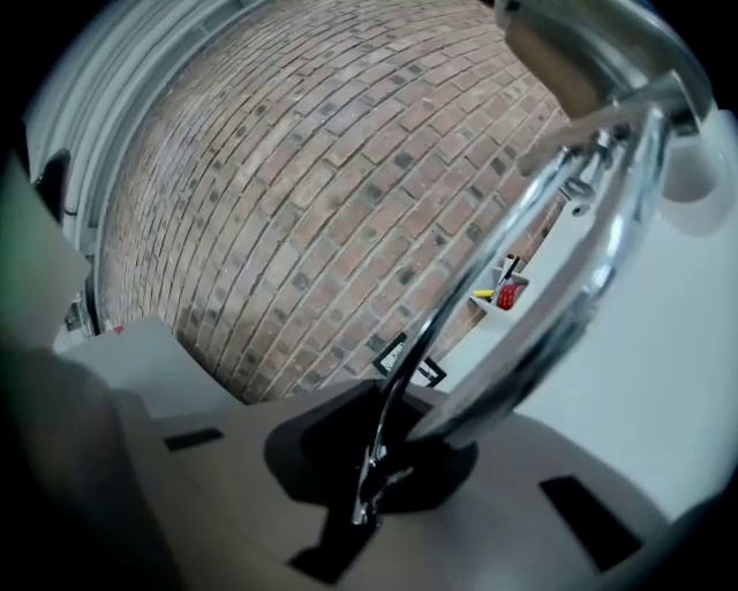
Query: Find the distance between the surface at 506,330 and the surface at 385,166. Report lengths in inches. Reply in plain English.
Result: The direct distance between the surface at 506,330 and the surface at 385,166 works out to 17.0 inches.
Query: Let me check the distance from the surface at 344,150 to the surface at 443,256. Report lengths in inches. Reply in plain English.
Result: The distance separating the surface at 344,150 and the surface at 443,256 is roughly 12.7 inches.
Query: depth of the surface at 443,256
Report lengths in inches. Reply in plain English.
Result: The surface at 443,256 sits 14.6 inches from the camera.
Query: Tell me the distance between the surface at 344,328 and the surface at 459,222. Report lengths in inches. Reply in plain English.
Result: Taking depth into account, the surface at 344,328 and the surface at 459,222 are 14.2 inches apart.
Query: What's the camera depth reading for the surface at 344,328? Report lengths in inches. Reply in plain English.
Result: Measured from the camera, the surface at 344,328 is 15.9 inches away.
